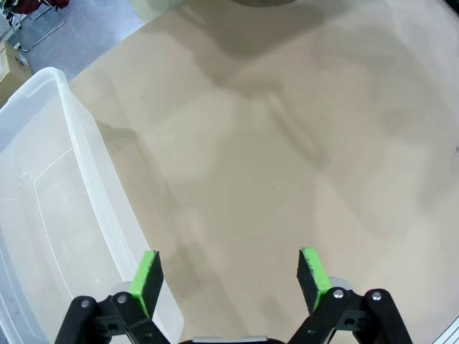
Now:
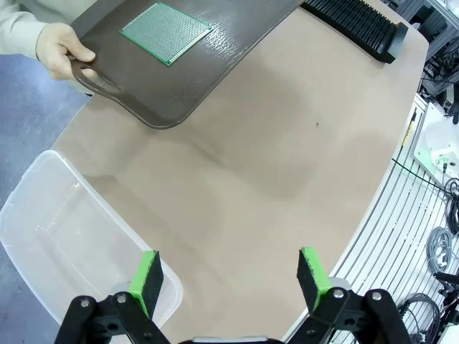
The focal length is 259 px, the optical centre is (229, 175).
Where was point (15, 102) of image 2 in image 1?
[86, 41]
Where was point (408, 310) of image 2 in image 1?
out of view
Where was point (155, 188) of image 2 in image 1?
[192, 172]
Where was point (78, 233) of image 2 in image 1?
[66, 200]
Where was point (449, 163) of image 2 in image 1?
out of view
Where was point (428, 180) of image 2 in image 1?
out of view
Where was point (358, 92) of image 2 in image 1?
out of view
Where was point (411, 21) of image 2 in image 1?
out of view
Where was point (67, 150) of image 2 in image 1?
[91, 83]
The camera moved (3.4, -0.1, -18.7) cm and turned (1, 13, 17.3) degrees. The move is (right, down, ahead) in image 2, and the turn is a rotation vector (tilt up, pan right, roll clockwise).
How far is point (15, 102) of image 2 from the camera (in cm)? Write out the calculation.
Same point in image 1: (86, 41)
Lens distortion: too large to triangulate
Depth by eye ≈ 132.2 cm
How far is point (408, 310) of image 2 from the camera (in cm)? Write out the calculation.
Same point in image 1: out of view, so can't triangulate
Depth by eye ≈ 55.3 cm
